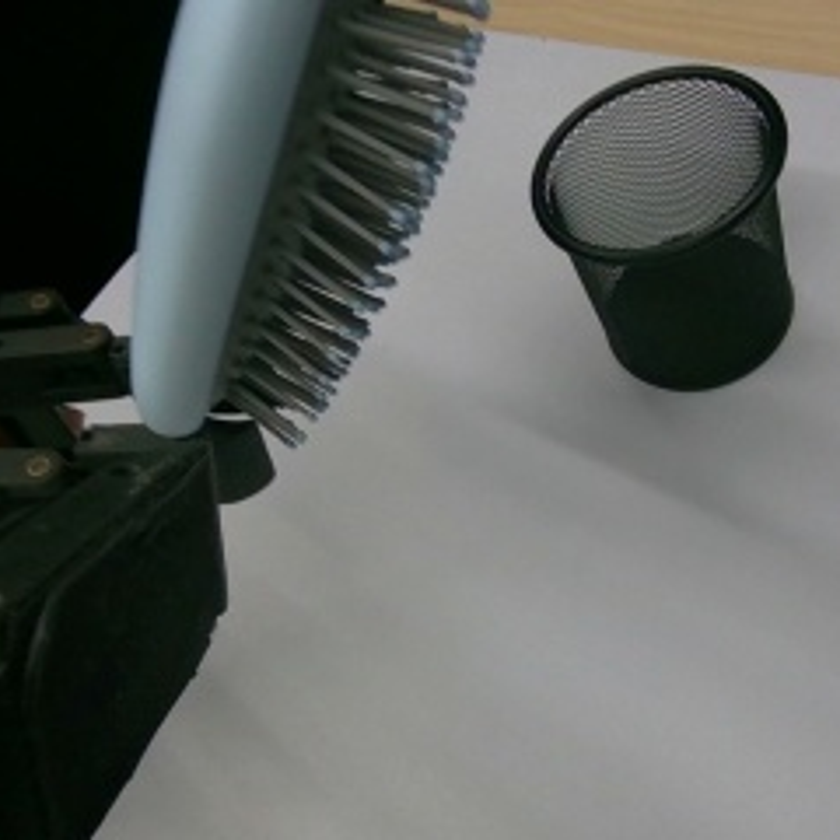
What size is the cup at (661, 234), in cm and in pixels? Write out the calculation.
True size ≈ 12.4 cm
Opposite edges: (655, 72), (668, 386)
Size in pixels = √((668 − 655)² + (386 − 72)²) = 314 px
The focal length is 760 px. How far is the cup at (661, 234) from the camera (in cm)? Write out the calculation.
Depth = focal length × true size / size in pixels = 760 × 12.4 / 314 = 30.0 cm
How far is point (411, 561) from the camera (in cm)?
34.3
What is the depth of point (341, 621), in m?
0.342
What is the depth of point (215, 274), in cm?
12.0
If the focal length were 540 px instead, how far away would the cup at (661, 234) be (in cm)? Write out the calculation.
Depth = focal length × true size / size in pixels = 540 × 12.4 / 314 = 21.3 cm
